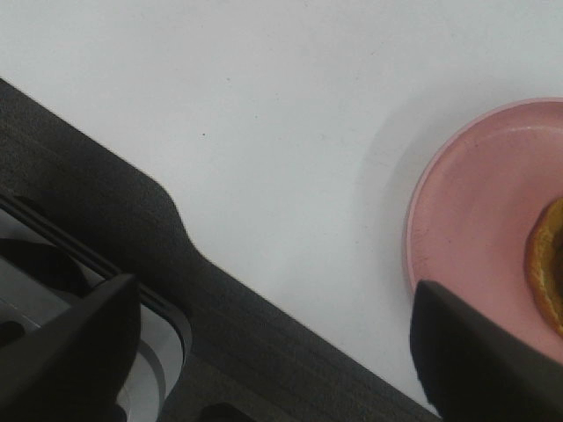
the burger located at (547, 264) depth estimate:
11.2 inches
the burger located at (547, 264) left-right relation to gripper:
right
